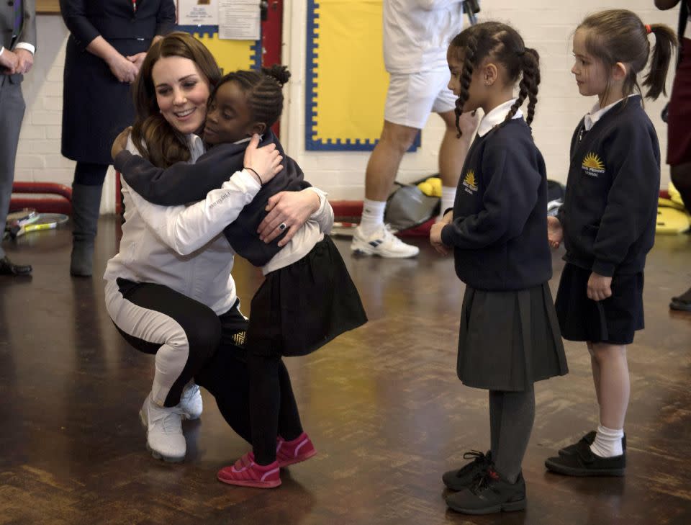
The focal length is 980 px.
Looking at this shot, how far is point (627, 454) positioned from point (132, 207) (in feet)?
4.69

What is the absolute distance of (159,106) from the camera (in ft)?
8.12

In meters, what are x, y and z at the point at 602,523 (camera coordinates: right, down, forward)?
(0.57, 0.58, 2.15)

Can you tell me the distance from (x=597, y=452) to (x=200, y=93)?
133cm

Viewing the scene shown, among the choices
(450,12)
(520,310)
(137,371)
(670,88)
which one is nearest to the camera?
(520,310)

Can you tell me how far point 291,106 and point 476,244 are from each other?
3872 millimetres

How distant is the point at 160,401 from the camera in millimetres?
2447

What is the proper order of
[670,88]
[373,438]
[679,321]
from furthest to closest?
[670,88] > [679,321] > [373,438]

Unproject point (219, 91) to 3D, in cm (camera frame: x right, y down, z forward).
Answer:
(-29, -39, 224)

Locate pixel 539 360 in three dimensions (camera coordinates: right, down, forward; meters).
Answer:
(0.44, 0.22, 2.19)

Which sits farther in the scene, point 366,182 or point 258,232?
point 366,182

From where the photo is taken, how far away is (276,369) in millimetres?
2285

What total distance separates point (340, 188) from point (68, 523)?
159 inches

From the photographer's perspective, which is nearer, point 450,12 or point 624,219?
point 624,219

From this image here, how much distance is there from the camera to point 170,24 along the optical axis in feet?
13.9

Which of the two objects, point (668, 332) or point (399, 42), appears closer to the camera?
point (668, 332)

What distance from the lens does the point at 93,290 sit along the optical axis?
404 cm

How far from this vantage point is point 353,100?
19.1 ft

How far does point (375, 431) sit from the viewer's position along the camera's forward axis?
2.65 metres

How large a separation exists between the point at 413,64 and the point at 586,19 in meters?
2.30

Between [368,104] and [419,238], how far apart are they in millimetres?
960

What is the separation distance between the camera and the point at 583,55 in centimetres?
234

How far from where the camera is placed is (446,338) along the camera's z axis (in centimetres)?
350
